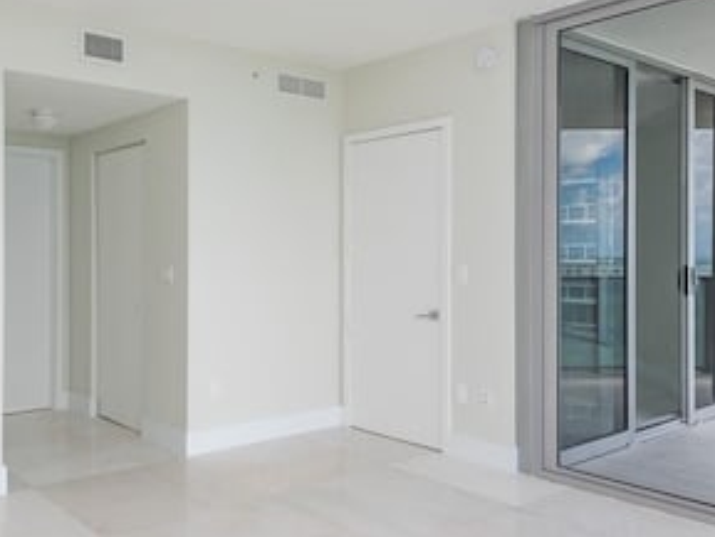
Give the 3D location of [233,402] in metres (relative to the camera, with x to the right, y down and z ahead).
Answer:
(-0.87, 0.92, 5.01)

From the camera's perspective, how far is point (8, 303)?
571 cm

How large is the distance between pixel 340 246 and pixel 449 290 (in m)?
1.08

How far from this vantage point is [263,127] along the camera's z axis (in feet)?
16.9

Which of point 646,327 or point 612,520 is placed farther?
point 646,327

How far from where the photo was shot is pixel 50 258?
598cm

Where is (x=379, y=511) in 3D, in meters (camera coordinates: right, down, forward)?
(0.10, 1.24, 3.79)

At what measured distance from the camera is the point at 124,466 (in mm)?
4464

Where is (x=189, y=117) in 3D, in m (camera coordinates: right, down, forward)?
(-1.12, -1.00, 4.73)

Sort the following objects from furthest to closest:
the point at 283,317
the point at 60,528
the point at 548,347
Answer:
the point at 283,317 → the point at 548,347 → the point at 60,528

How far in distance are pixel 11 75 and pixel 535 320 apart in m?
3.37

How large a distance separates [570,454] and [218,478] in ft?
7.01

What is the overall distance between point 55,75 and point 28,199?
2098 mm

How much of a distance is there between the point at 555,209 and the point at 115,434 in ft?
11.3

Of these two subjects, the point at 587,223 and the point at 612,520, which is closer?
the point at 612,520

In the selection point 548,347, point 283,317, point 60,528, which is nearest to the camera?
point 60,528

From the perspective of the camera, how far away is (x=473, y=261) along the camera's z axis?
4783 millimetres

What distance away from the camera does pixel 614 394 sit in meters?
5.09

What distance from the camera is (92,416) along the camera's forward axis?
226 inches

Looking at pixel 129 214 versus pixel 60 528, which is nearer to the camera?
pixel 60 528

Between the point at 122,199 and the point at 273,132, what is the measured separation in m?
1.30

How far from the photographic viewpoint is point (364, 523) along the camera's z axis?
11.8ft

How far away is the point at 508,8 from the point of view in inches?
170
